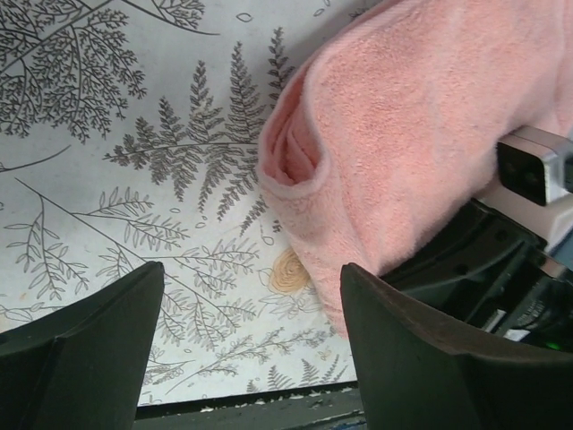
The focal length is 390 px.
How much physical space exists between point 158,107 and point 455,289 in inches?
8.89

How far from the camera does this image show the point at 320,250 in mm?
205

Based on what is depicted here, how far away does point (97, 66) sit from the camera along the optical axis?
5.17 inches

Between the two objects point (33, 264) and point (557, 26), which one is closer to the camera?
point (33, 264)

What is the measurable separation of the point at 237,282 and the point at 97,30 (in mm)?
146

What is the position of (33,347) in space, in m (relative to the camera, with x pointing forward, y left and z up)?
(0.065, 0.045, -0.024)

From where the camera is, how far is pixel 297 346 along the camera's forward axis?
11.61 inches

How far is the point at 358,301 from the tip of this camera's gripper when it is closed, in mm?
44

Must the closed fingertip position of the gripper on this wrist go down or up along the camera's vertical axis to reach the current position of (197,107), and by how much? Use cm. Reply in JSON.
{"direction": "up", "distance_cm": 6.6}

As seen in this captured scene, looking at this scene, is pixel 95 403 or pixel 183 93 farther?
pixel 183 93

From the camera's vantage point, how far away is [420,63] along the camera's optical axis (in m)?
0.192

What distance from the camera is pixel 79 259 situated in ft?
0.532

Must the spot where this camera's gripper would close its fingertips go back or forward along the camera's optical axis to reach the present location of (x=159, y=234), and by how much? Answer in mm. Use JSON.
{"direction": "forward", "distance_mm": 30}

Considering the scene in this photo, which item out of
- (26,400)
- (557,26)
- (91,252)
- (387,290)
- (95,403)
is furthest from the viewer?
(557,26)

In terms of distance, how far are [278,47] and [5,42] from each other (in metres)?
0.101

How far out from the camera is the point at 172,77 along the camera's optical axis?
0.148 m

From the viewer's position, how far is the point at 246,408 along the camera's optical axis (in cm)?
29.8

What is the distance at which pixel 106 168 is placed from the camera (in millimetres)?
150

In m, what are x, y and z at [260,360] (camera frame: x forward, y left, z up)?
(0.276, 0.019, -0.105)

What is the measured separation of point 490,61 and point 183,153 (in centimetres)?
17.5

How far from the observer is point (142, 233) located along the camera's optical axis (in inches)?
6.83

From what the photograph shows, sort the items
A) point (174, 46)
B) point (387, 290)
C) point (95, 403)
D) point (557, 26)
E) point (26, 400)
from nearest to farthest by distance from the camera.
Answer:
point (26, 400), point (95, 403), point (387, 290), point (174, 46), point (557, 26)

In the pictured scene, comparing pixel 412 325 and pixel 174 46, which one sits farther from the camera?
pixel 174 46

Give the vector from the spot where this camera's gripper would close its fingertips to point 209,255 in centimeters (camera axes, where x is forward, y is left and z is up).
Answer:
(5.4, 2.7, -0.1)

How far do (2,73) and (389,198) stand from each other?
19.4cm

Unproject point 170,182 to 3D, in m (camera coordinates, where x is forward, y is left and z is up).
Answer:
(0.169, 0.052, 0.015)

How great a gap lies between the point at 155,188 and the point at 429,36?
0.476ft
